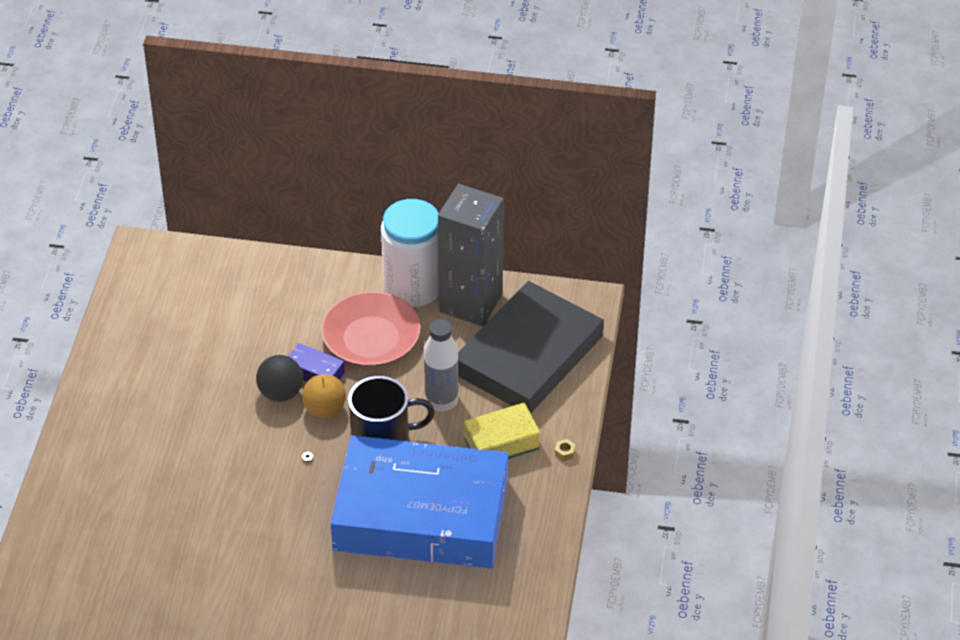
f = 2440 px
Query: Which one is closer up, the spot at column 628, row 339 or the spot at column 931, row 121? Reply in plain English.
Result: Comparing how far the spot at column 628, row 339 and the spot at column 931, row 121 are from the camera, the nearer is the spot at column 628, row 339.
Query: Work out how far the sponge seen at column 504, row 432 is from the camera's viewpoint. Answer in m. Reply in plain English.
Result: In camera coordinates, the sponge seen at column 504, row 432 has a depth of 3.36 metres.
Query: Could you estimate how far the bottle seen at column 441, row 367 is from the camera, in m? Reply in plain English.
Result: From the viewpoint of this photo, the bottle seen at column 441, row 367 is 3.37 metres away.
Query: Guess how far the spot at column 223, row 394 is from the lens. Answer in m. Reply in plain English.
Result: The spot at column 223, row 394 sits 3.46 metres from the camera.
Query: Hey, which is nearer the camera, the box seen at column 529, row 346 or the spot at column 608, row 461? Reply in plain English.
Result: Between the box seen at column 529, row 346 and the spot at column 608, row 461, the one that comes first in depth is the box seen at column 529, row 346.
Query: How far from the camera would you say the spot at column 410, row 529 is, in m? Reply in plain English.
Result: The distance between the lens and the spot at column 410, row 529 is 3.22 metres.
